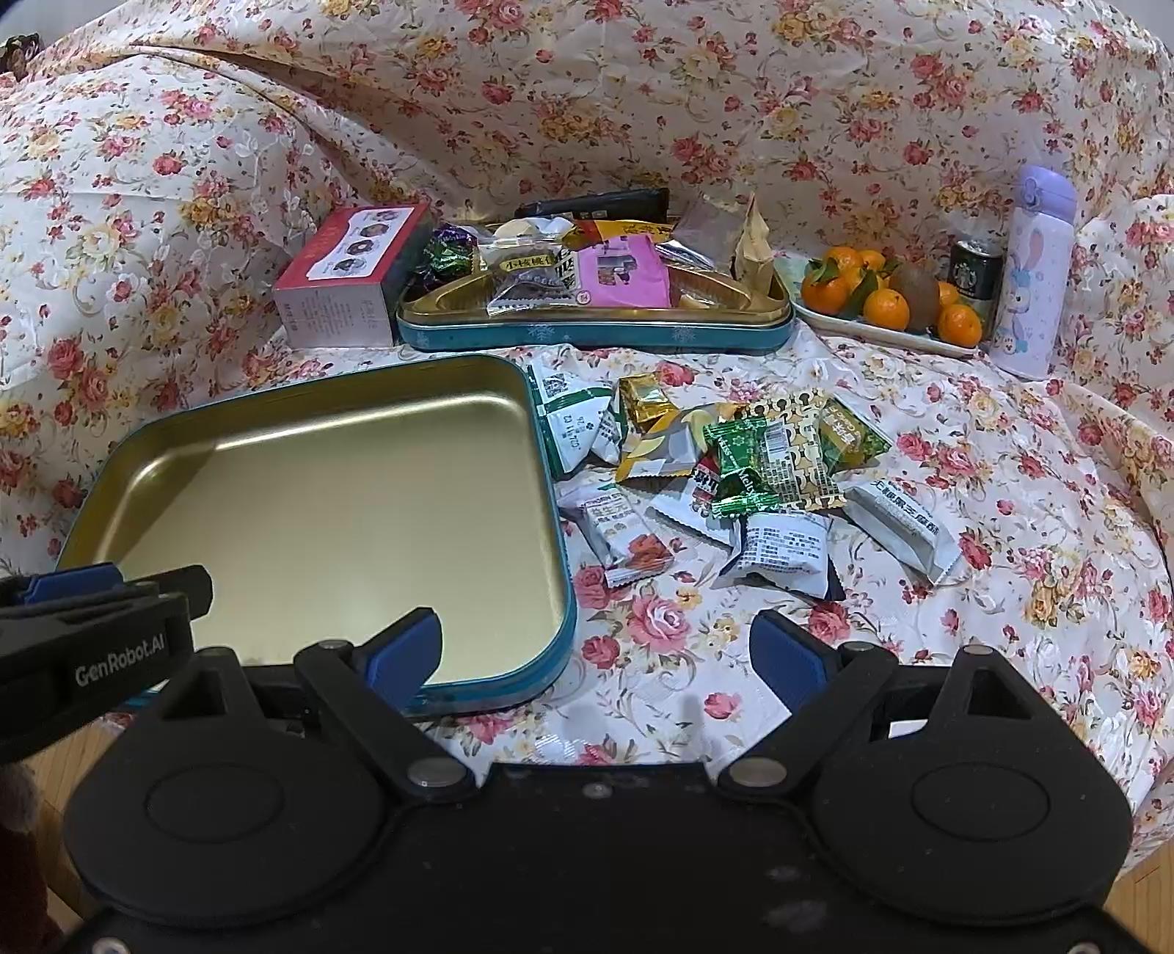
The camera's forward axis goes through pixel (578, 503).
Input: How many centimeters is the white hawthorn packet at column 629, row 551 from the camera along each axis? The axes are x forward, y left, z up; give signed x, y, z.
Output: [25.5, -1.3, -3.3]
